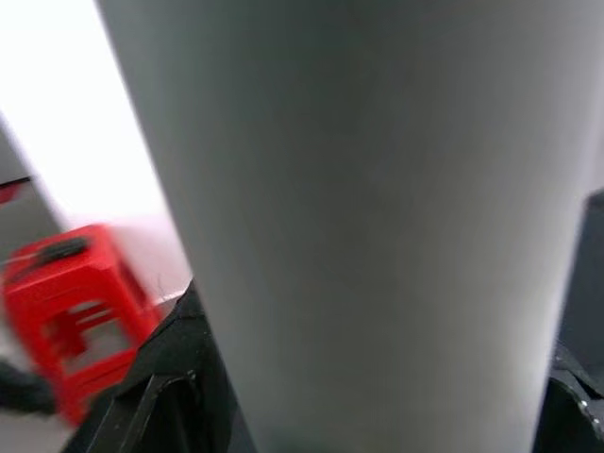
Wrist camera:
depth of the surface at (535, 411) - 2.4 in.
the leg seen at (377, 226) depth estimate - 1.7 in.
the surface at (221, 139) depth (from camera) - 1.7 in.
range to the surface at (146, 399) - 2.3 in.
camera range to the surface at (559, 374) - 2.4 in.
depth at the surface at (526, 423) - 2.4 in.
